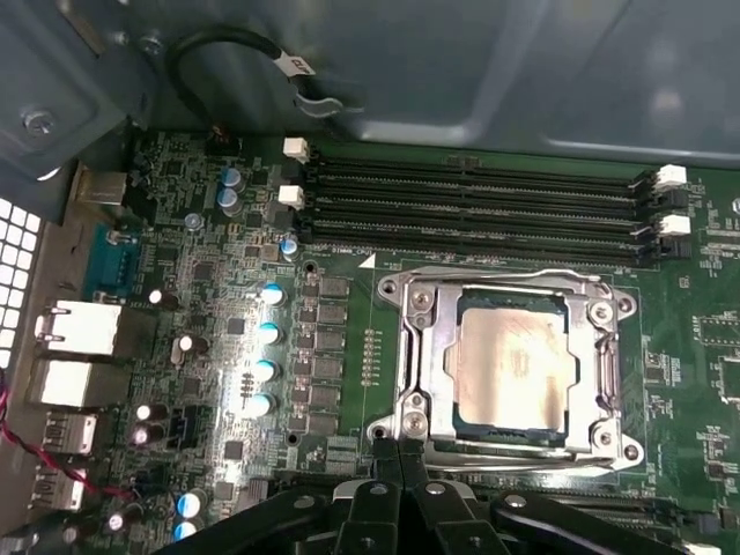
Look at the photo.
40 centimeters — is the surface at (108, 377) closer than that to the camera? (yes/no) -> Yes
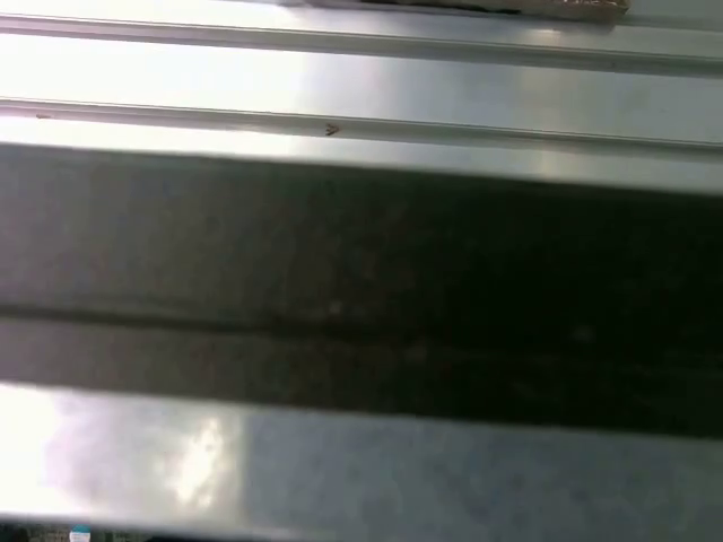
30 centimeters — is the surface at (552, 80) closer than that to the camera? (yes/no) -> Yes
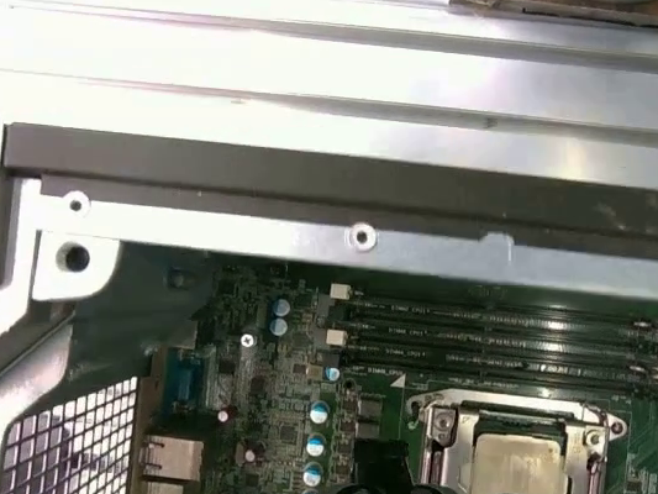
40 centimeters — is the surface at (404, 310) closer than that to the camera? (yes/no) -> Yes
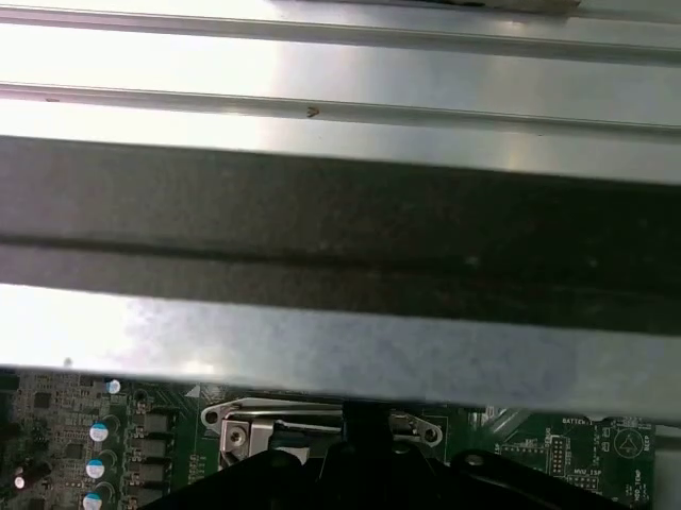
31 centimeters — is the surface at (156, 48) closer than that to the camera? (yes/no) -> Yes
